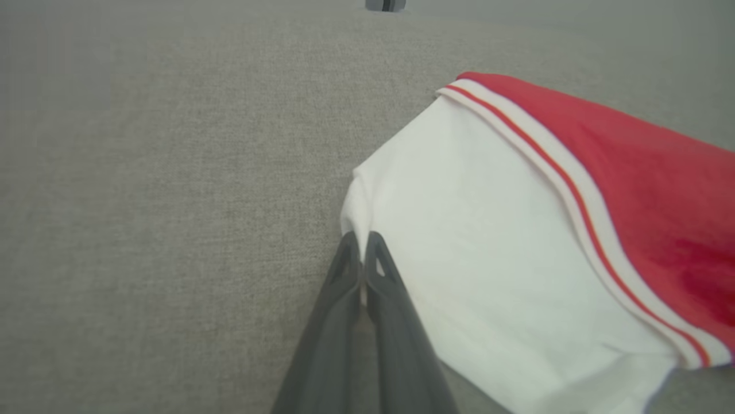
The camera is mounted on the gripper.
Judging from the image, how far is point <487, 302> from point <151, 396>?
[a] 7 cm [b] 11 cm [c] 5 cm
[b] 11 cm
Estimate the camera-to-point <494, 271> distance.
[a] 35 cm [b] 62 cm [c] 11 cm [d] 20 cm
[c] 11 cm
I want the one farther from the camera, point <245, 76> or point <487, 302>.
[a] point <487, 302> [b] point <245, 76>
[b] point <245, 76>
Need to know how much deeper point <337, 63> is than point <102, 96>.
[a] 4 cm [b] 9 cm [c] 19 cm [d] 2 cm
[a] 4 cm
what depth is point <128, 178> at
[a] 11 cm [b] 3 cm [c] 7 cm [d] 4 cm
[a] 11 cm
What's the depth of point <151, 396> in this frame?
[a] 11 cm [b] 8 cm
[b] 8 cm
